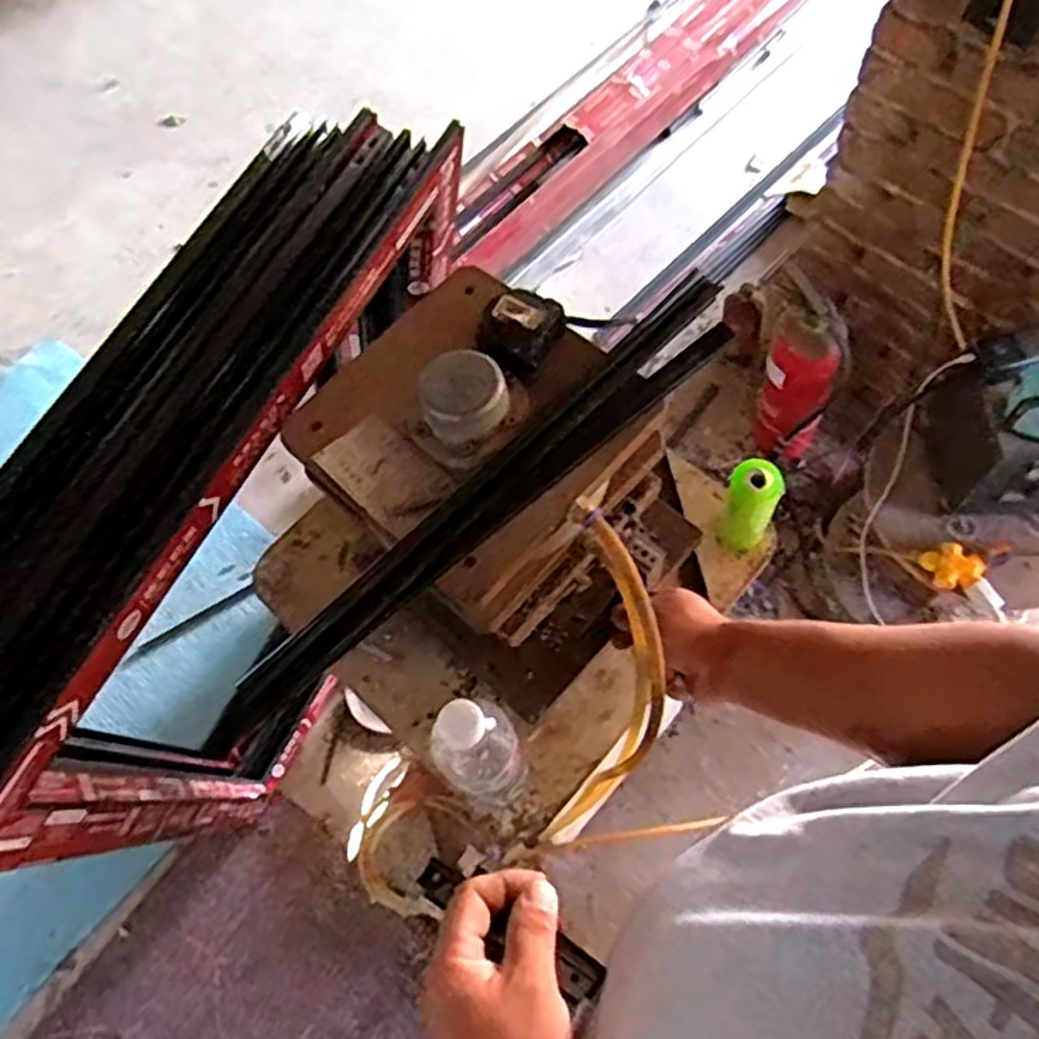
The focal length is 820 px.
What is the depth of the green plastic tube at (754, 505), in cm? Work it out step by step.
Opposite edges: (768, 460), (727, 549)
Real size ≈ 9.7 cm
Size in the image = sqrt((768 - 727)^2 + (549 - 460)^2) = 98 px
Depth = focal length * real size / size in the image = 820 * 9.7 / 98 = 81.2 cm
